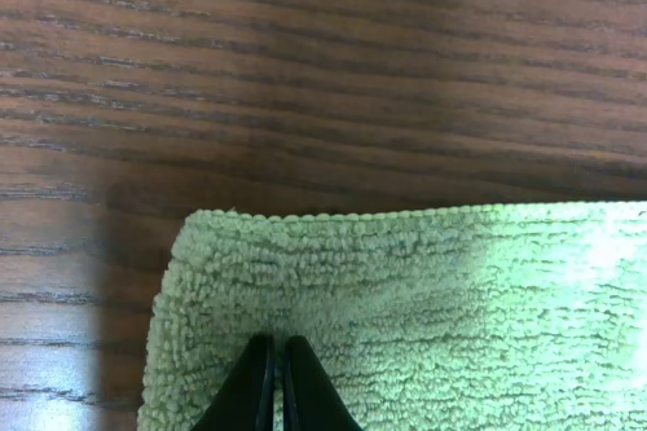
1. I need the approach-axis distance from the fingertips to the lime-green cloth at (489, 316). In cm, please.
0.8 cm from the fingertips.
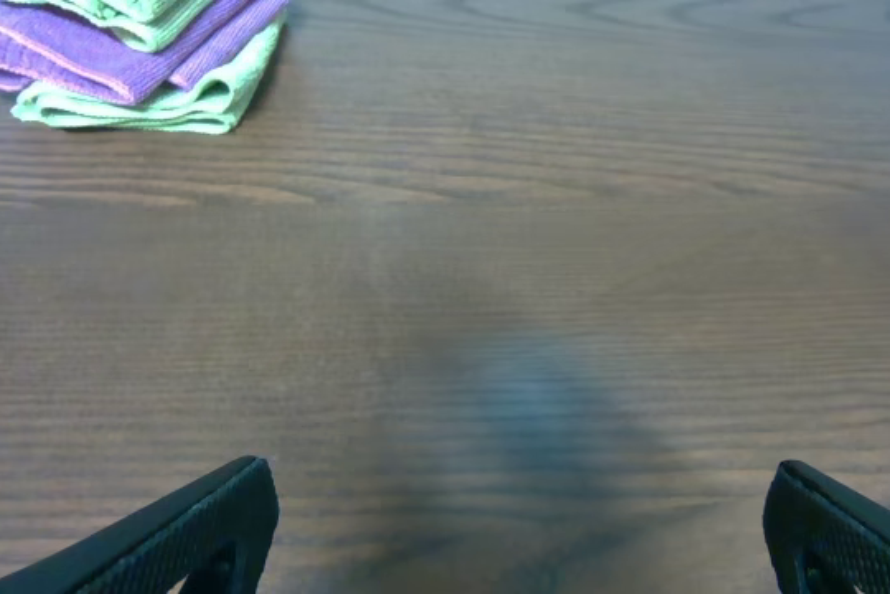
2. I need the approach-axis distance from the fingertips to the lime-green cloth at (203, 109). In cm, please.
25.5 cm from the fingertips.
